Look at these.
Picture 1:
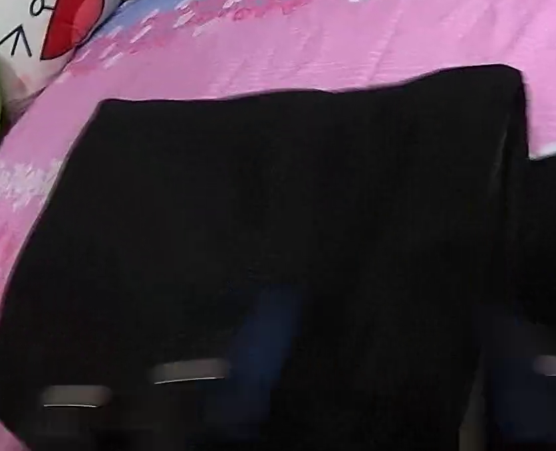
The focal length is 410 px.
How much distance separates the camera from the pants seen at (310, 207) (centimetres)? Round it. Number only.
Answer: 17
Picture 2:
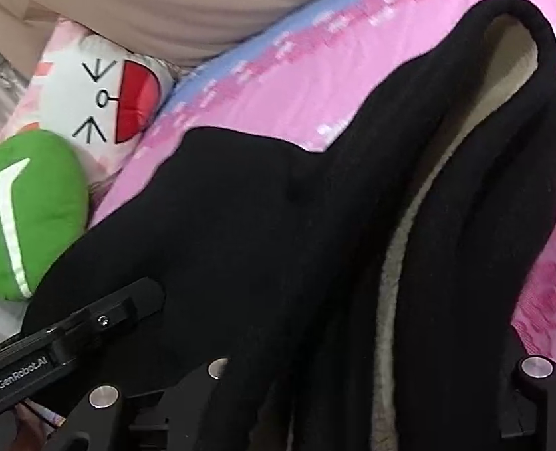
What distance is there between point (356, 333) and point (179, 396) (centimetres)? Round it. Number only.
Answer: 4
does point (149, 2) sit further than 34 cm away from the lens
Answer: Yes
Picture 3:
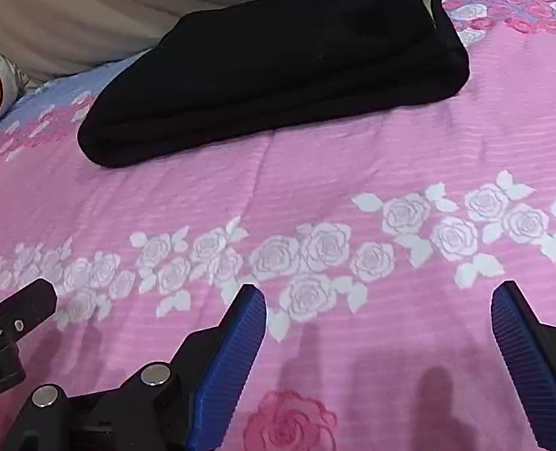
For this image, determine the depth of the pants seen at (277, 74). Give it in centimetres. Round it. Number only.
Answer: 25
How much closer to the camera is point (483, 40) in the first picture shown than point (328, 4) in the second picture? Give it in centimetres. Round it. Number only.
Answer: 39
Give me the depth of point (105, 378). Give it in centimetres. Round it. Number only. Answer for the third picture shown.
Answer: 18
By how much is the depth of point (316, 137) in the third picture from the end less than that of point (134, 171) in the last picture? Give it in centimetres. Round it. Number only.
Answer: 12
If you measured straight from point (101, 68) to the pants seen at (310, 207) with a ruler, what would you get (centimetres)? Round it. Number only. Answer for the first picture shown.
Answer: 48
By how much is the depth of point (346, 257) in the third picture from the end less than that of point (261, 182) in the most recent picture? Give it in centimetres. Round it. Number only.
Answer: 9
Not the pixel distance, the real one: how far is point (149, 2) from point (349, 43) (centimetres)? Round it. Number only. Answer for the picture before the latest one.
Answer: 48
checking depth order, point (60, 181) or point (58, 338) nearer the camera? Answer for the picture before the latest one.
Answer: point (58, 338)
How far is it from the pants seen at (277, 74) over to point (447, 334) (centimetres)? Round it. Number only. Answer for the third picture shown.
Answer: 18
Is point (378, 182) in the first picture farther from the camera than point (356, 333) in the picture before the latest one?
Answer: Yes
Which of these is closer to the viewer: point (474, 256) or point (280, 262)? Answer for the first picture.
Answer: point (474, 256)
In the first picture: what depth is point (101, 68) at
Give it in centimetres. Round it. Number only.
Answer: 51
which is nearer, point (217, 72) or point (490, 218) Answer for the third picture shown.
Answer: point (490, 218)
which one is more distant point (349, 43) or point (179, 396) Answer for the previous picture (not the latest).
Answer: point (349, 43)
